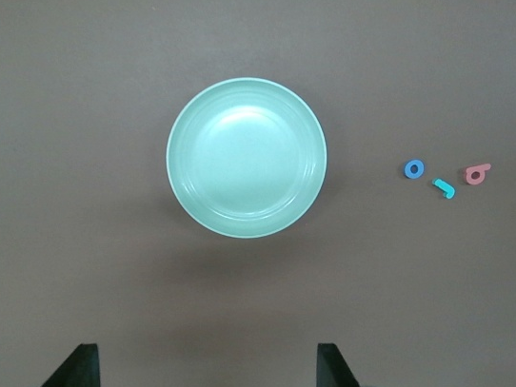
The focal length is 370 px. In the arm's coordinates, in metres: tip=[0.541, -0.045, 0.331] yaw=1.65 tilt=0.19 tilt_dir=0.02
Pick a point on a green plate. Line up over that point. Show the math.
Green plate: pixel (247, 150)
Where the gripper would land: (226, 191)
Offset right in the image: about 0.027 m
Offset up in the image: about 0.052 m
Image right, in the arm's axes = (cos(yaw), sin(yaw)) = (cos(1.65), sin(1.65)) = (-0.079, 0.997)
Image up, in the arm's axes = (-sin(yaw), cos(yaw)) = (-0.997, -0.079)
Move = offset right * image right + offset up * image up = 0.027 * (-0.079, 0.997) + 0.052 * (-0.997, -0.079) = (-0.054, 0.023) m
Goal = tip + move = (0.541, -0.045) + (-0.054, 0.023) = (0.487, -0.022) m
Distance to move = sqrt((-0.054)^2 + 0.023^2) = 0.059 m
Lined up already (within 0.02 m)? 0.059 >= 0.02, so no
